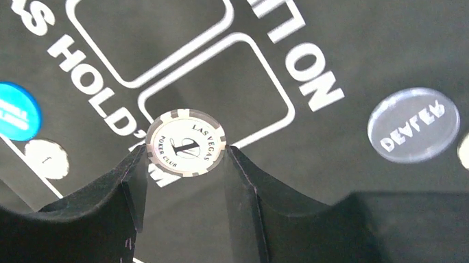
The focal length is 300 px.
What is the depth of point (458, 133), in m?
0.188
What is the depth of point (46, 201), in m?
0.281
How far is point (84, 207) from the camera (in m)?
0.071
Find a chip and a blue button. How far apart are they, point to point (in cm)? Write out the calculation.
Chip: pixel (185, 136), depth: about 14.1 cm
Blue button: pixel (9, 106), depth: about 23.4 cm
Gap across the image: about 14.2 cm
Depth gap = 23.4 - 14.1 = 9.3 cm
Straight-line distance = sqrt(gap across the image^2 + depth gap^2) = sqrt(14.2^2 + 9.3^2) = 17.0 cm
